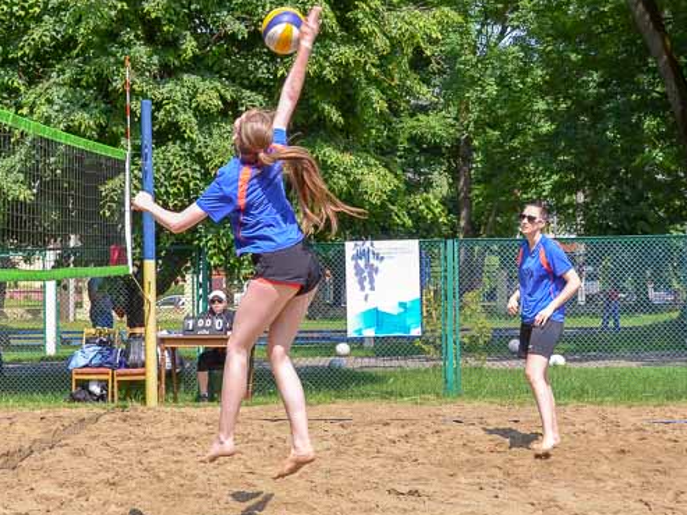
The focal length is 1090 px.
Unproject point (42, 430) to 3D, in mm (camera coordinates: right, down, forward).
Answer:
(-2785, 1605, 10024)

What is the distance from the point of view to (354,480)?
24.3ft

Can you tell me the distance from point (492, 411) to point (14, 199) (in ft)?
18.4

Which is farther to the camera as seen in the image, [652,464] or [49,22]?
[49,22]

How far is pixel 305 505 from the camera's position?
6.61 metres

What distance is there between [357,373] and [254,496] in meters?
7.68

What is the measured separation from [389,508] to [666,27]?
19.2 m

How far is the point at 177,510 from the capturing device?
6.54 metres

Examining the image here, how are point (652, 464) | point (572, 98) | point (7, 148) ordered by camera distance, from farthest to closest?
point (572, 98) > point (7, 148) > point (652, 464)

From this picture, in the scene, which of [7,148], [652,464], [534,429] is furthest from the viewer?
[7,148]

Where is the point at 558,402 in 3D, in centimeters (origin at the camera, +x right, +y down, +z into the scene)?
(244, 166, 1241)

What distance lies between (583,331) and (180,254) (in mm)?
5631

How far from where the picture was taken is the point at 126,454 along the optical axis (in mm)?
8424

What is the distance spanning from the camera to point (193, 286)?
1387 centimetres

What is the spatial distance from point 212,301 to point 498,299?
4.14 meters

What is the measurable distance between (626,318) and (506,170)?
48.7 feet

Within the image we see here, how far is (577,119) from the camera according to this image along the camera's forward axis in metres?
25.9

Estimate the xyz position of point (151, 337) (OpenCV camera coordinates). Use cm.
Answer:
(-213, 89, 1200)

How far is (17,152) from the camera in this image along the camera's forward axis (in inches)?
456

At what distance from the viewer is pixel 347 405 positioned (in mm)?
12222

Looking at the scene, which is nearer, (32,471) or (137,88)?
(32,471)

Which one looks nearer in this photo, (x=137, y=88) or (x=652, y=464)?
(x=652, y=464)

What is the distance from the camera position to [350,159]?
1354 cm
